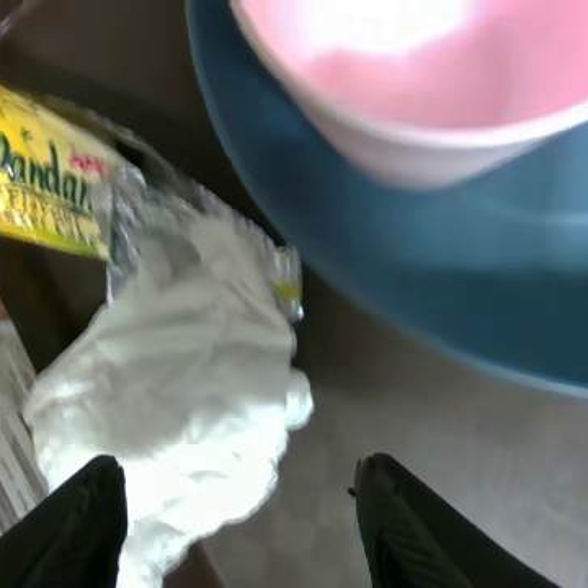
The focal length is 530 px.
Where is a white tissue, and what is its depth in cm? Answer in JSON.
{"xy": [175, 392], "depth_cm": 14.8}
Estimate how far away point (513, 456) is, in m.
0.152
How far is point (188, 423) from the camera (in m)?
0.147
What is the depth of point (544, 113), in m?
0.074
